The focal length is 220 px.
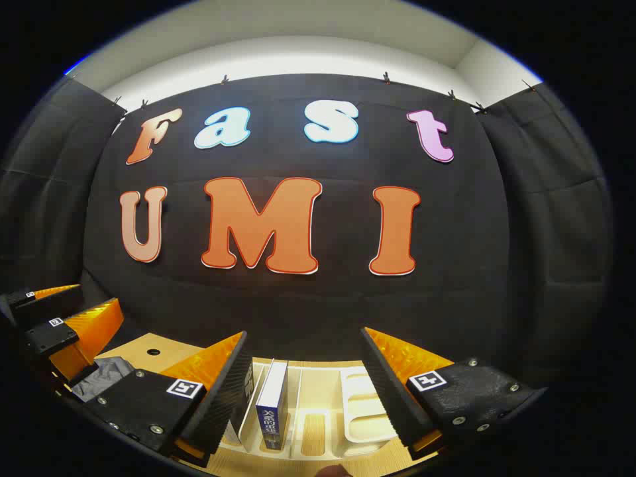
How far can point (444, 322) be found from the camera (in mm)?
627

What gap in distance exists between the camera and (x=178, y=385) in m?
0.053

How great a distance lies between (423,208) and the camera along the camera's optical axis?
60.7 cm

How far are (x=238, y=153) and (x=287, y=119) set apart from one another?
0.677 feet

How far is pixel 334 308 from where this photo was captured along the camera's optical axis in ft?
2.025

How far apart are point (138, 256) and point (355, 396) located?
0.856 meters

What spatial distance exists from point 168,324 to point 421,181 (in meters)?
1.097

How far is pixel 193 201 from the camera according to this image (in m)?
0.591

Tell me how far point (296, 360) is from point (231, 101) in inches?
43.70

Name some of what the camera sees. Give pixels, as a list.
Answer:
- white bookshelf (361, 404)

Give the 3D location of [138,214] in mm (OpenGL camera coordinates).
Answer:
(-674, 112, -587)

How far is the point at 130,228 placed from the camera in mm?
586

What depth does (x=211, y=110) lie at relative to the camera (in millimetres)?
591

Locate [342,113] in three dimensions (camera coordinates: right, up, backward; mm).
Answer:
(94, 480, -605)

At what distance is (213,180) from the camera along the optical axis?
58.7 centimetres
